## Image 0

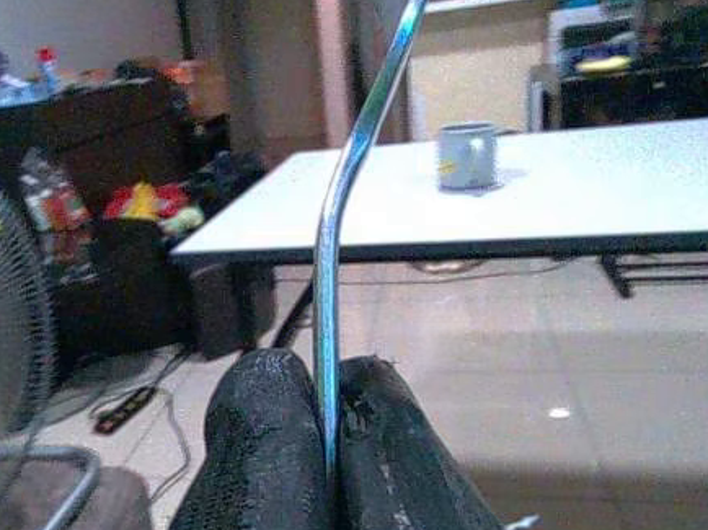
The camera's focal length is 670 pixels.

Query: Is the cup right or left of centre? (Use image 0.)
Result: right
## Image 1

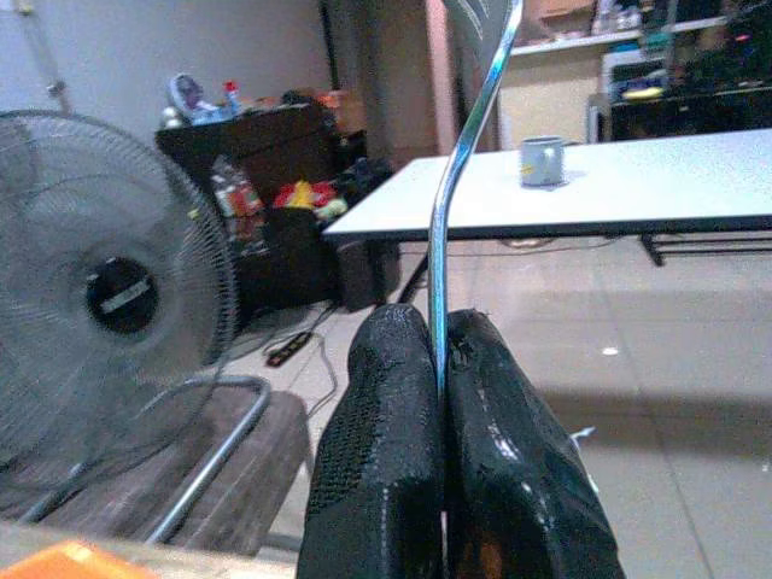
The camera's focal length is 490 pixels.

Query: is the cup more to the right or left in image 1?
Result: right
